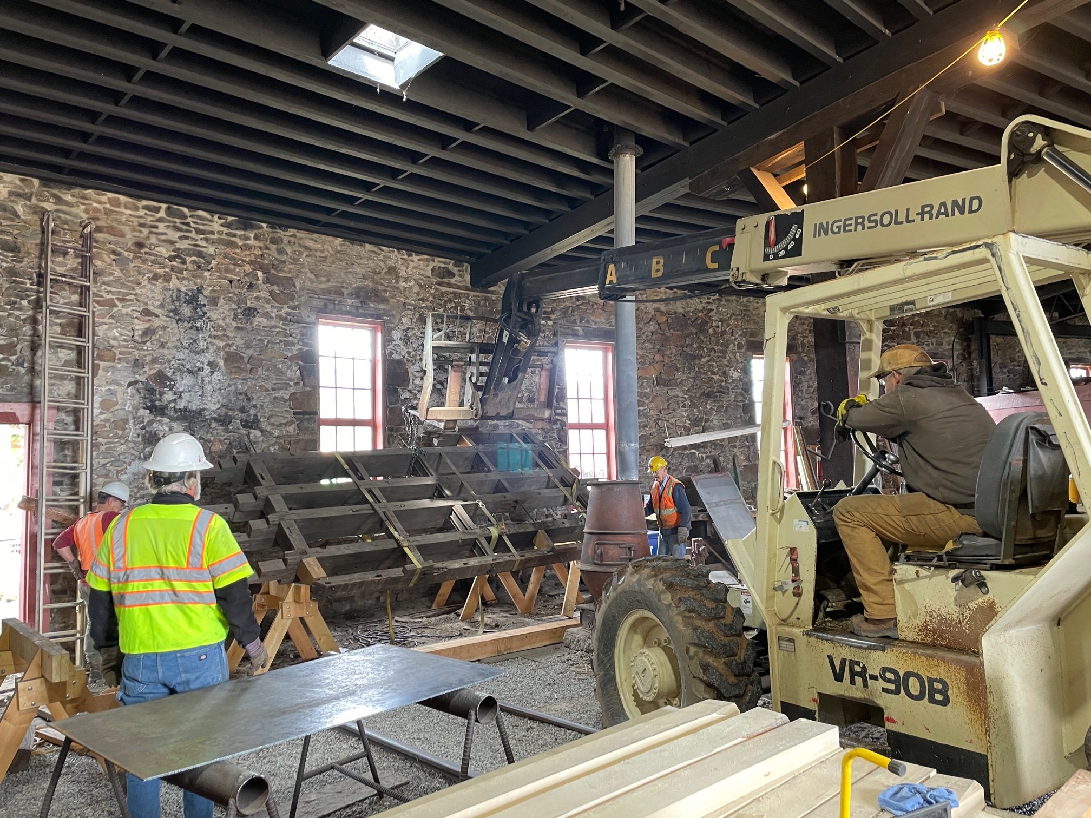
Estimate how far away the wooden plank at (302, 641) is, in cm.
621.1
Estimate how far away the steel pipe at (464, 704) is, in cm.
316.4
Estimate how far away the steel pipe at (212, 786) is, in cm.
231.2
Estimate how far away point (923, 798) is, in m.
1.455
